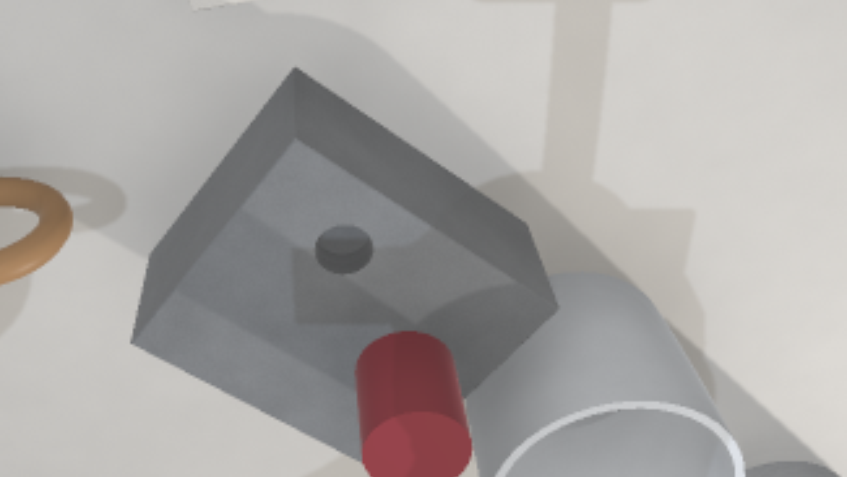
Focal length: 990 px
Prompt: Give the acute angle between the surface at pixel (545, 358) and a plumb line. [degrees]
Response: 2°

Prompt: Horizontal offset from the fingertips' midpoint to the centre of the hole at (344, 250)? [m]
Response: 0.064 metres

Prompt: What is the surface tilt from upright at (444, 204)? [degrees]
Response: 0°

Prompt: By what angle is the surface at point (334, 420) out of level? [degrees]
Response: 0°

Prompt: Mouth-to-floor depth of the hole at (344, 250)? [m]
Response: 0.011 metres

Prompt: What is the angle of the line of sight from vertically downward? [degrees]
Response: 33°

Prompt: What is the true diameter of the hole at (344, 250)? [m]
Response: 0.018 metres

